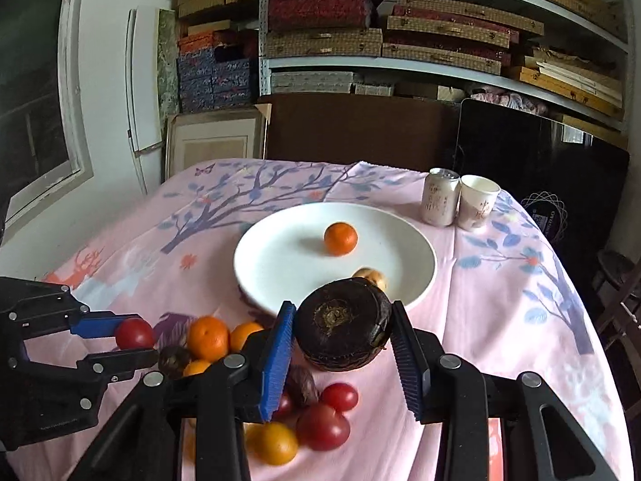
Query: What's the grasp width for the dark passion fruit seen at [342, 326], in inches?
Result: 1.6 inches wide.
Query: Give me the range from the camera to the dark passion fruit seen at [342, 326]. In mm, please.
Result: Roughly 109 millimetres from the viewpoint.
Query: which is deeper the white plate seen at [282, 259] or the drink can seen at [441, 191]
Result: Farther: the drink can
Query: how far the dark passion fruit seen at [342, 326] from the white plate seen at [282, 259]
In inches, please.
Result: It comes to 11.0 inches.
